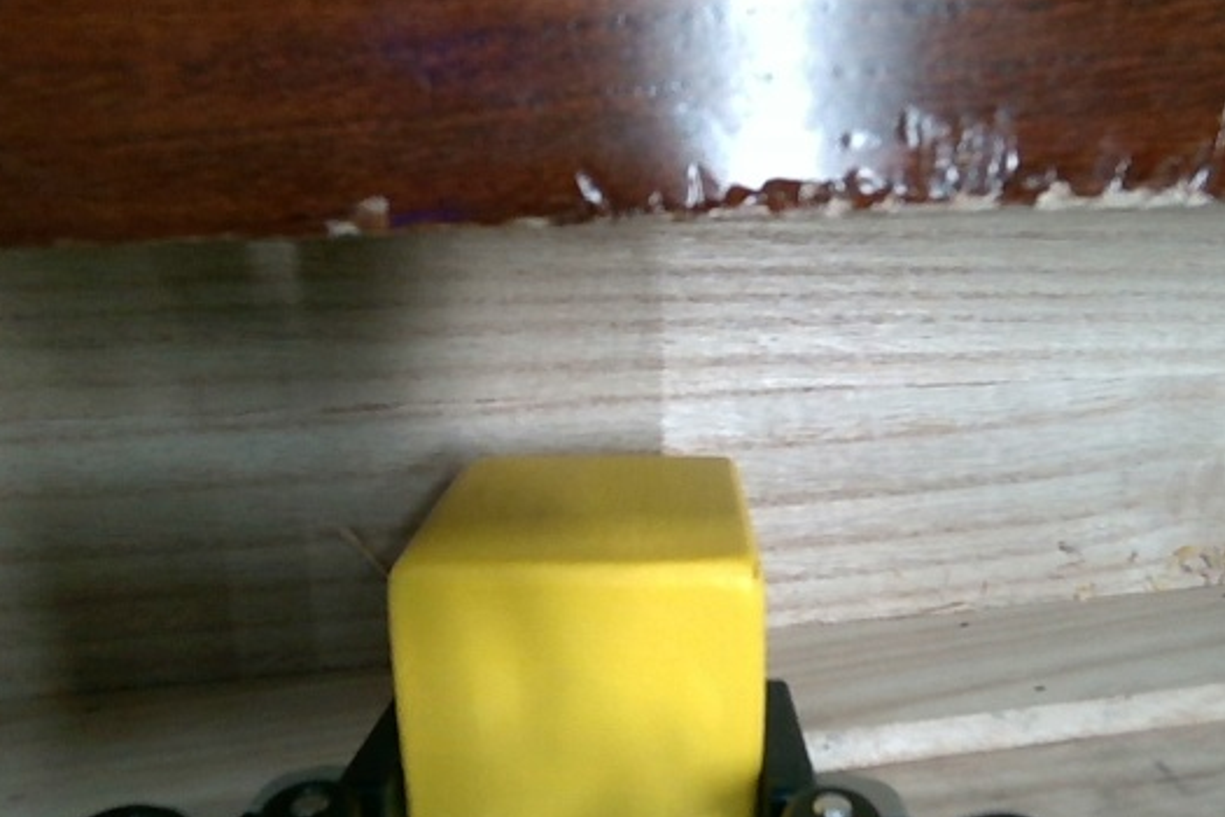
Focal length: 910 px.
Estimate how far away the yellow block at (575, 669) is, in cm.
11.8
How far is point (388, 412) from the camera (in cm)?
17.0
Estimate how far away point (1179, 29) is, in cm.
9.3
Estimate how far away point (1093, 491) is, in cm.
19.9
